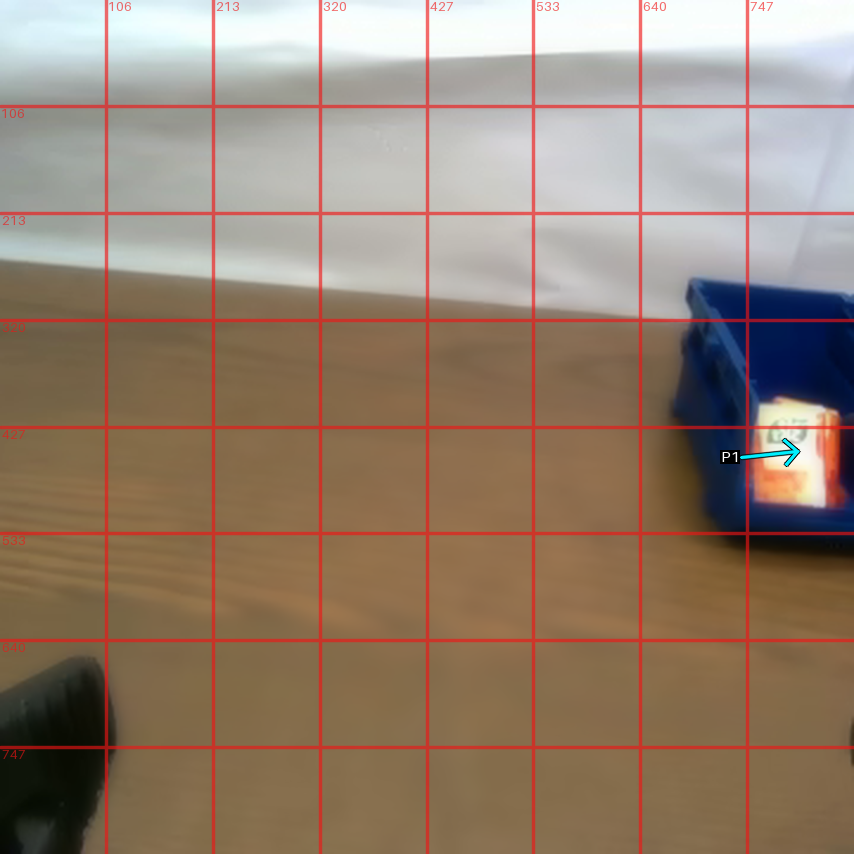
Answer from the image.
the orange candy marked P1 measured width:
4.2cm
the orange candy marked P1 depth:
37.7cm
